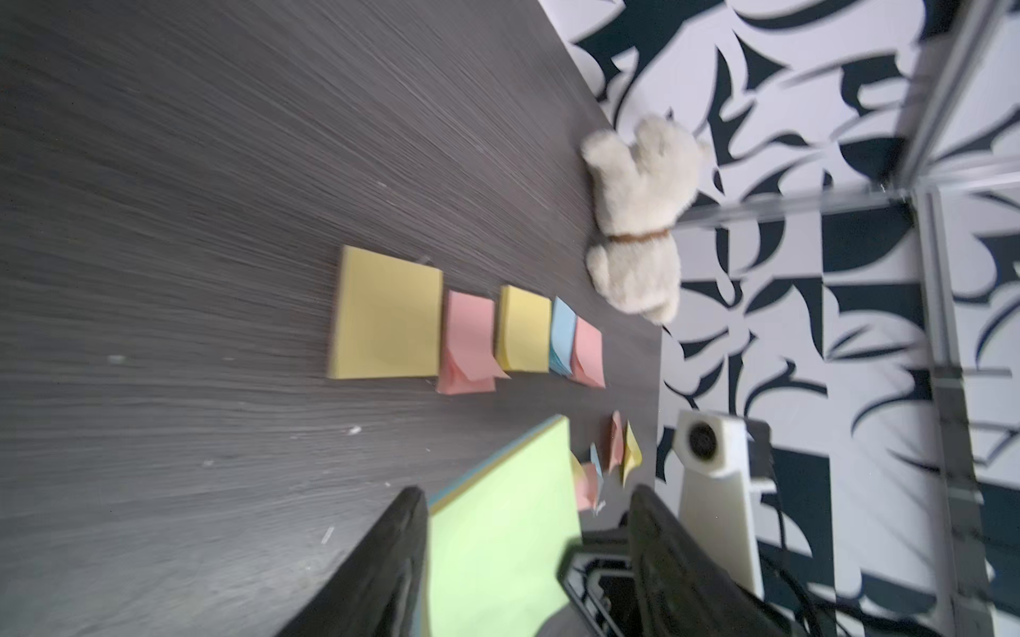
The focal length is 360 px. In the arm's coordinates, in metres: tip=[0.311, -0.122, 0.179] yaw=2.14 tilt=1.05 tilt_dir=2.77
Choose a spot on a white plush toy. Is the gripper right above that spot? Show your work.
White plush toy: pixel (646, 175)
Spot straight below the gripper: (271, 423)
Gap right in the picture ≈ 0.358 m
Gap up in the picture ≈ 0.224 m
Picture right, in the arm's axes = (cos(yaw), sin(yaw)) = (cos(2.14), sin(2.14)) = (-0.539, 0.842)
Picture up, in the arm's axes = (-sin(yaw), cos(yaw)) = (-0.842, -0.539)
Move = gap right × picture right + gap up × picture up = 0.358 × (-0.539, 0.842) + 0.224 × (-0.842, -0.539) = (-0.382, 0.181) m
Goal = tip + move = (0.311, -0.122) + (-0.382, 0.181) = (-0.071, 0.059) m
Length of the move = √((-0.382)² + 0.181²) = 0.423 m
Lined up (within 0.02 m)? 0.423 ≥ 0.02, so no
